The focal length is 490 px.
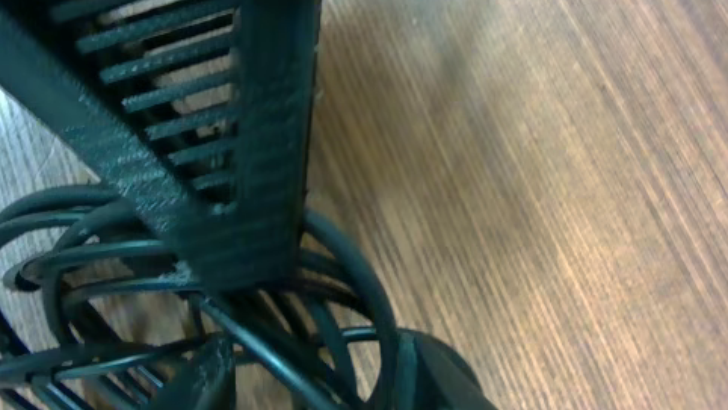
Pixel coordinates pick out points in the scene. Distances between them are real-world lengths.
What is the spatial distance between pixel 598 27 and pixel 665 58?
0.091 ft

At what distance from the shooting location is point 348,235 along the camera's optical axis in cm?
16.6

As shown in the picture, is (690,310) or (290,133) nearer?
(290,133)

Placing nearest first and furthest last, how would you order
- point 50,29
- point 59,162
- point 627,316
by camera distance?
point 50,29
point 59,162
point 627,316

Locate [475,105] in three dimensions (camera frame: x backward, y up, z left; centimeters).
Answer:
(-17.9, 3.6, -4.0)

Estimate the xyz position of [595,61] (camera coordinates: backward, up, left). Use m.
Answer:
(-0.189, 0.054, -0.087)

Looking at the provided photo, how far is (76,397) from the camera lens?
5.35 inches

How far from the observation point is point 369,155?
0.171 m

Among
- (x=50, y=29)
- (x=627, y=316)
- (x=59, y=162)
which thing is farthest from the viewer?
(x=627, y=316)

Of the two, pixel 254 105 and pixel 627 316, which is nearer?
pixel 254 105

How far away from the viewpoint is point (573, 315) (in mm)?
173

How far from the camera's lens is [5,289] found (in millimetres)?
147

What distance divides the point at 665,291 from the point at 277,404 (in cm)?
13.7

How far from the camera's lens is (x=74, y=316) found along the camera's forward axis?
0.443 ft

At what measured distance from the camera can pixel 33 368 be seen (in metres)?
0.117

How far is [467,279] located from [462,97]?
64 millimetres

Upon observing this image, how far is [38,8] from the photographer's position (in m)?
0.060

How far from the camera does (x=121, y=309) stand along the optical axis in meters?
0.151

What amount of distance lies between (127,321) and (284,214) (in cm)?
10.3

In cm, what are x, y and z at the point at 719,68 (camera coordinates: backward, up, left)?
(-19.6, 5.3, -13.6)

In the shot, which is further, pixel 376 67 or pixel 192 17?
pixel 376 67

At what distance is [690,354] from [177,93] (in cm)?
18.6
